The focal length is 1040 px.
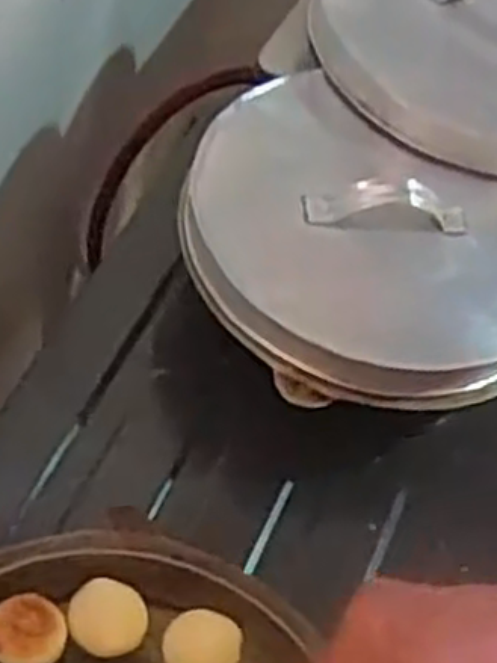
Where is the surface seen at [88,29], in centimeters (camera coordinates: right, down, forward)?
(-15.3, -28.3, 101.7)

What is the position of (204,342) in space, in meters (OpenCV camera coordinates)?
(-0.031, 0.008, 0.732)

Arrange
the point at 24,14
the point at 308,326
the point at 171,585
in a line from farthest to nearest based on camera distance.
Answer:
1. the point at 24,14
2. the point at 308,326
3. the point at 171,585

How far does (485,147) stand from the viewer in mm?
736

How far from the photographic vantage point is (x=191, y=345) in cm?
72.8

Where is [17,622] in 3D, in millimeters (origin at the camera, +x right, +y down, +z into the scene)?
(-120, 151, 518)

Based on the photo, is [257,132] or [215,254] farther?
[257,132]

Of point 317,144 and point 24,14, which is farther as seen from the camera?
point 24,14

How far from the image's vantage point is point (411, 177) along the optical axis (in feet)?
2.399

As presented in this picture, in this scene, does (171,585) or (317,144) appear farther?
(317,144)

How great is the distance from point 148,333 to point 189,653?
25.4 cm

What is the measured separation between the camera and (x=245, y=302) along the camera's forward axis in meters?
0.645

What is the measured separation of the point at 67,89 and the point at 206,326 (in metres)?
0.359

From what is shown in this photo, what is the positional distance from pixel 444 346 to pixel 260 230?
137 millimetres

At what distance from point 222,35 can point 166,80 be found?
9.1 centimetres

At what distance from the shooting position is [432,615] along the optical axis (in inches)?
15.23

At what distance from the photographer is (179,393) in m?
0.707

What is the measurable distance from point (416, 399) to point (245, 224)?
0.507 feet

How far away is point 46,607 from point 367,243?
0.316 metres

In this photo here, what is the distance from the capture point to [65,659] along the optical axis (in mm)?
520

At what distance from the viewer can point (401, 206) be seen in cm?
68.9

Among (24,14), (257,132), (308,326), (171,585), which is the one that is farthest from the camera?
(24,14)

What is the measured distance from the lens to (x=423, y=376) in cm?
64.1
